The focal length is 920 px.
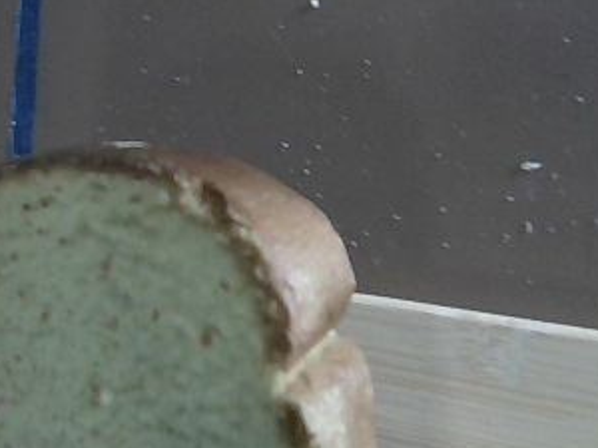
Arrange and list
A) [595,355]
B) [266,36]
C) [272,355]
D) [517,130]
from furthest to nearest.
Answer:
[266,36] → [517,130] → [595,355] → [272,355]

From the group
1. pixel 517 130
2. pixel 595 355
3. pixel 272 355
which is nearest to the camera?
pixel 272 355

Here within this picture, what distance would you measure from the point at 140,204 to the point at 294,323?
3.1 centimetres

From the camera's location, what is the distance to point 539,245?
0.264 m

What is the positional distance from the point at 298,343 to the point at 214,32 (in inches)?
6.96

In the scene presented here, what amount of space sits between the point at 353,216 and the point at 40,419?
0.462 feet

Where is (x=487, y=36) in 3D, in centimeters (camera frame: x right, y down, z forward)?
(5.4, -5.4, 26.9)

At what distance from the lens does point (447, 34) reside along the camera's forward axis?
10.74 inches

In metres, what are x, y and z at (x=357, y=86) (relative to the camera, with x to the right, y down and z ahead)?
(0.018, -0.042, 0.281)

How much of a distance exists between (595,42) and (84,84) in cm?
16.5

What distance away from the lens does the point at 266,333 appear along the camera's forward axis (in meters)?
0.141

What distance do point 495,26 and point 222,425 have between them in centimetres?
16.6

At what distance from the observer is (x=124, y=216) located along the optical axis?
0.148 m

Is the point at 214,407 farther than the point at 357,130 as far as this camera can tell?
No

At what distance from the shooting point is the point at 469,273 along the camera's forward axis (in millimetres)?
270

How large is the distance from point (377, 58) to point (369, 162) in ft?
0.104

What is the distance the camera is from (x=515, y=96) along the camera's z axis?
10.49 inches

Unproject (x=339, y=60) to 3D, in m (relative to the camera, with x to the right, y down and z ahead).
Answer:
(0.013, -0.050, 0.283)

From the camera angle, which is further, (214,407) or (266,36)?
(266,36)

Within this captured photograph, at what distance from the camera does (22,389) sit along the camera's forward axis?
0.527ft

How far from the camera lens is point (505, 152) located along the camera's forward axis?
0.877 feet

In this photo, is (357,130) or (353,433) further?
(357,130)

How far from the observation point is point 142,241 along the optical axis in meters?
0.148
